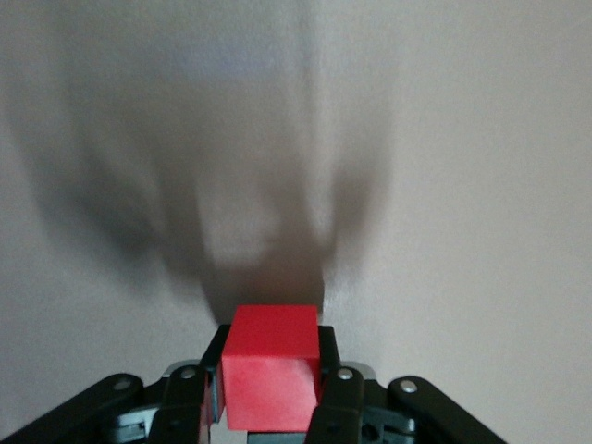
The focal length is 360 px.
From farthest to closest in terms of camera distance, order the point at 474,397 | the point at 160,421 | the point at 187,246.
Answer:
the point at 474,397
the point at 187,246
the point at 160,421

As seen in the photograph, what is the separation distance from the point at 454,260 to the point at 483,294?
0.94 inches

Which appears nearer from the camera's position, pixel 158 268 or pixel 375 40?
pixel 375 40

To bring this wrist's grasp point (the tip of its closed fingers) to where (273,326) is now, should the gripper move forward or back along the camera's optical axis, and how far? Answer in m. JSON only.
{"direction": "back", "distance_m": 0.027}

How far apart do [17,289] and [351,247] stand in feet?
0.47

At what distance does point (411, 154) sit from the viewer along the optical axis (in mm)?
141

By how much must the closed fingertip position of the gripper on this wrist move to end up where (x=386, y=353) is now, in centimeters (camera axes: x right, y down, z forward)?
(5.3, 0.0, 0.9)

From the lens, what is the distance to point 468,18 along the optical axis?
0.416ft

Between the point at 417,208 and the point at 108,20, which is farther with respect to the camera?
the point at 417,208

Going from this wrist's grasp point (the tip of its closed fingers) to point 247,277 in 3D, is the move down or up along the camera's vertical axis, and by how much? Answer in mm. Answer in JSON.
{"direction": "up", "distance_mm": 40}

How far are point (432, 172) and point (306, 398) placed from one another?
98mm

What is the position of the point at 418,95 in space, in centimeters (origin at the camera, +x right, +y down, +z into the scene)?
(4.5, -4.9, 13.3)

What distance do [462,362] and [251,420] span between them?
11.0 centimetres

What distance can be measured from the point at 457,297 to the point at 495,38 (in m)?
0.11

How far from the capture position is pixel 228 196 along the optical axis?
14.2 cm

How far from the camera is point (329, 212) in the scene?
0.484 ft

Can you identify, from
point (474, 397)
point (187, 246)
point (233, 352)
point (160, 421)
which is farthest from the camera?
point (474, 397)

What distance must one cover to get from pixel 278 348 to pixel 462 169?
10.0 centimetres

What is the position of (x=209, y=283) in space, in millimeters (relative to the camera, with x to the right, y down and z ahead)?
(-39, 25, 155)

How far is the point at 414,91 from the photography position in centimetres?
13.3

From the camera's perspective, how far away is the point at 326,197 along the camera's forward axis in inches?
5.72

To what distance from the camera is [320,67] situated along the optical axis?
5.07 inches

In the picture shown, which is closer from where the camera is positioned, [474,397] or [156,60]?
[156,60]

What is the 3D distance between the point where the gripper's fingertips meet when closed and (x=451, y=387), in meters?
0.09

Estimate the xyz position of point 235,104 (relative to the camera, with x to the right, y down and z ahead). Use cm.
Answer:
(-2.3, -4.5, 13.1)

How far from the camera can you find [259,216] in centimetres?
14.6

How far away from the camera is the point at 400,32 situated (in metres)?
0.12
